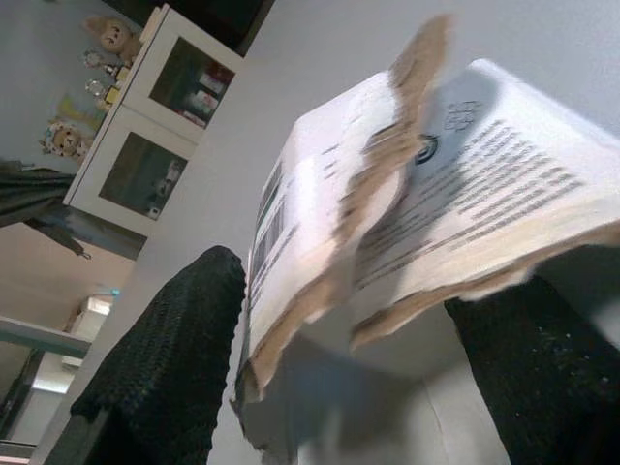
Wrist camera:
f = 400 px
Q: What distance separates the spot at (159,112) from the spot at (539,119) in cm?
A: As the crow flies, the spot at (159,112) to the spot at (539,119) is 118.6 centimetres.
Q: Give the depth of the spot at (159,112) relative to the camera. I need it in cm.
A: The spot at (159,112) has a depth from the camera of 112.0 centimetres.
Q: Can you tell how far the spot at (539,119) is from the camera in cm?
A: Measured from the camera, the spot at (539,119) is 8.6 centimetres away.
Q: If I'm looking through this camera, how far away is the spot at (557,65) in cm?
A: The distance from the camera to the spot at (557,65) comes out to 12.0 centimetres.
Q: What is the distance between the spot at (463,236) and the spot at (557,65), measured point to point in cm?
A: The straight-line distance between the spot at (463,236) and the spot at (557,65) is 8.2 centimetres.
